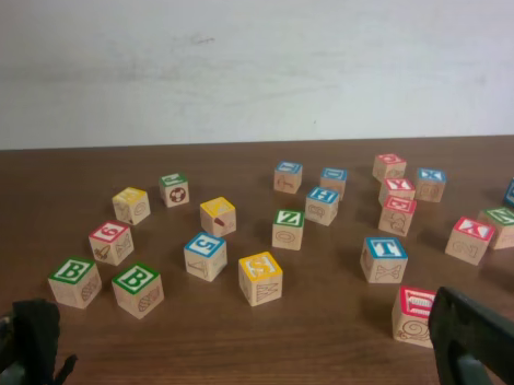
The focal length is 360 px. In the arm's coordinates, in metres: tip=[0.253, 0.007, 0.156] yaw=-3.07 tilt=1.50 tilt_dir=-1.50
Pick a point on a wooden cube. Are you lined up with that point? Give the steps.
Wooden cube: pixel (137, 283)
Where the gripper would land if it went straight down: below the image
Error right in the image: about -0.083 m
Error up in the image: about 0.150 m
Image right, in the arm's axes = (cos(yaw), sin(yaw)) = (cos(-3.07), sin(-3.07)) = (-0.997, -0.072)
Image up, in the arm's axes = (-sin(yaw), cos(yaw)) = (0.072, -0.997)
Move = error right * image right + error up * image up = -0.083 * (-0.997, -0.072) + 0.150 * (0.072, -0.997) = (0.094, -0.144) m
Target = tip + move = (0.253, 0.007) + (0.094, -0.144) = (0.347, -0.137) m
Length of the move = sqrt(0.094^2 + (-0.144)^2) = 0.172 m
Lined up (within 0.02 m)? 0.172 >= 0.02, so no
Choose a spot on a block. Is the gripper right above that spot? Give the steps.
Block: pixel (260, 275)
Where the gripper would land if it went straight down: below the image
Error right in the image: about 0.019 m
Error up in the image: about 0.158 m
Image right, in the arm's axes = (cos(yaw), sin(yaw)) = (cos(-3.07), sin(-3.07)) = (-0.997, -0.072)
Image up, in the arm's axes = (-sin(yaw), cos(yaw)) = (0.072, -0.997)
Move = error right * image right + error up * image up = 0.019 * (-0.997, -0.072) + 0.158 * (0.072, -0.997) = (-0.008, -0.159) m
Target = tip + move = (0.253, 0.007) + (-0.008, -0.159) = (0.245, -0.152) m
Length of the move = sqrt((-0.008)^2 + (-0.159)^2) = 0.159 m
Lined up (within 0.02 m)? 0.159 >= 0.02, so no
